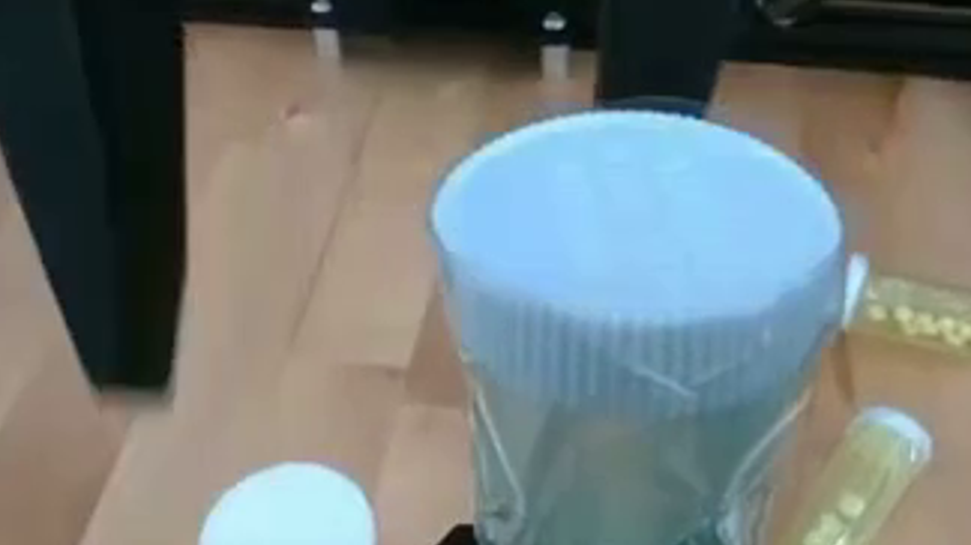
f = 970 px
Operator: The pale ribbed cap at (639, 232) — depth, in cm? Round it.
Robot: 7
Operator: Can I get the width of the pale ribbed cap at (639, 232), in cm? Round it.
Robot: 3
